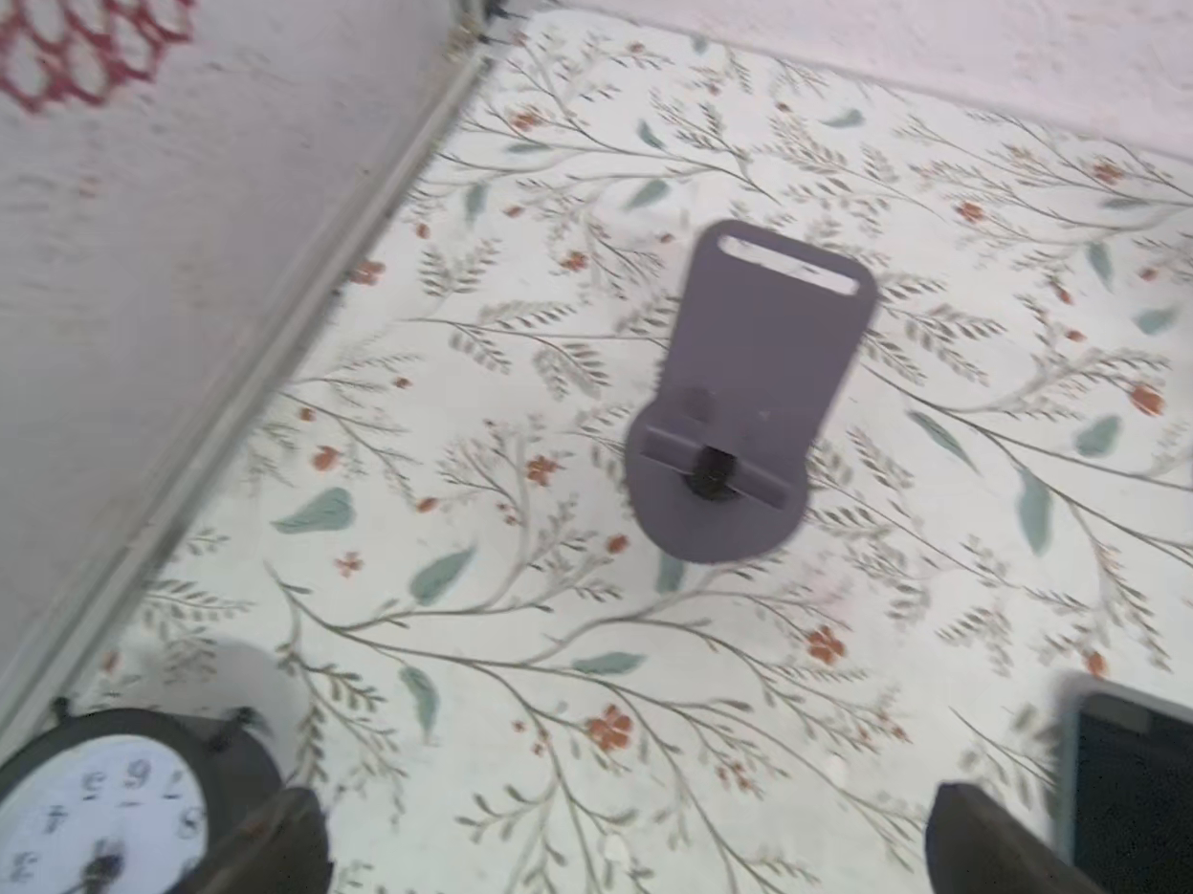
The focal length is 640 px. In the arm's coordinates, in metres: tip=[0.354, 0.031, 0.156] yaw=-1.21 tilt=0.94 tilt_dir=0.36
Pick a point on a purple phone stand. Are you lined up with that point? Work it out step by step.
Purple phone stand: pixel (778, 307)
Going straight down, the gripper lands at: (633, 817)
Gap right in the picture ~ 0.046 m
Gap up in the picture ~ 0.131 m
Picture right, in the arm's axes = (cos(yaw), sin(yaw)) = (cos(-1.21), sin(-1.21)) = (0.353, -0.936)
Picture up, in the arm's axes = (-sin(yaw), cos(yaw)) = (0.936, 0.353)
Move = gap right * picture right + gap up * picture up = 0.046 * (0.353, -0.936) + 0.131 * (0.936, 0.353) = (0.139, 0.003) m
Target = tip + move = (0.354, 0.031) + (0.139, 0.003) = (0.493, 0.034) m
Length of the move = sqrt(0.139**2 + 0.003**2) = 0.139 m
Lined up (within 0.02 m)? 0.139 >= 0.02, so no
